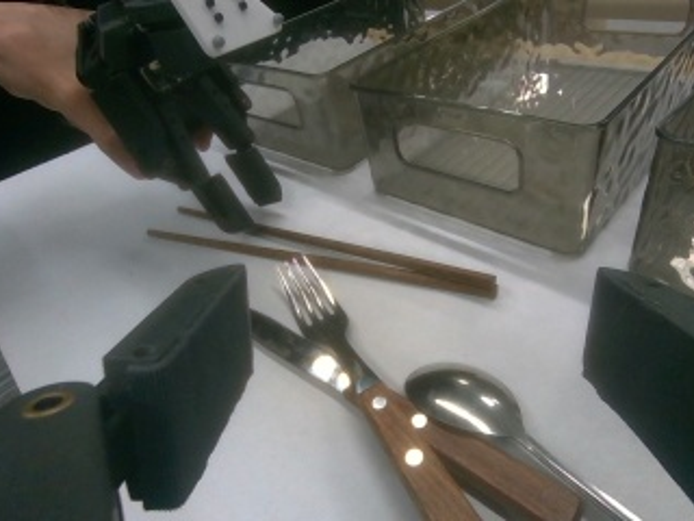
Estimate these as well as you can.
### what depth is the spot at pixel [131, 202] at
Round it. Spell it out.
Thirty-nine centimetres

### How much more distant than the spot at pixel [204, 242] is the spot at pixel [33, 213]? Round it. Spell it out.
Nine centimetres

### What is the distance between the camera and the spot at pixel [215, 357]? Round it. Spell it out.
Eight centimetres

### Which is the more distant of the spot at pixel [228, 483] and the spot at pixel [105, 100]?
The spot at pixel [105, 100]

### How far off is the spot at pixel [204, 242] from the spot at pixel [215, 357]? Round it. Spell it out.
Twenty-six centimetres

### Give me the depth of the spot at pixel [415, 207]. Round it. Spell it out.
Thirty-one centimetres

